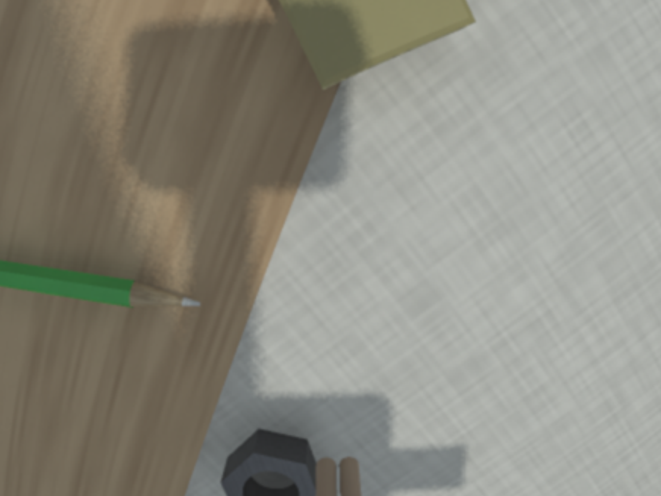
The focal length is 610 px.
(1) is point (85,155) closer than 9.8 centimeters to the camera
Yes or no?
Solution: no
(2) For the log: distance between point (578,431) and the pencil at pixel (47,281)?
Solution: The distance from point (578,431) to the pencil at pixel (47,281) is 16.2 centimeters.
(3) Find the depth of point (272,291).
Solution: The camera is separated from point (272,291) by 16.1 centimeters.
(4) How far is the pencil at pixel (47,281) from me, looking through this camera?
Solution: The distance from the camera to the pencil at pixel (47,281) is 15.1 centimeters.
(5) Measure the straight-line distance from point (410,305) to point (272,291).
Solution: In the real scene, point (410,305) and point (272,291) are separated by 3.7 centimeters, point to point.
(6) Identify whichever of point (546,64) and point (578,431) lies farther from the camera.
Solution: Between point (546,64) and point (578,431), the object deeper in the scene is point (578,431).
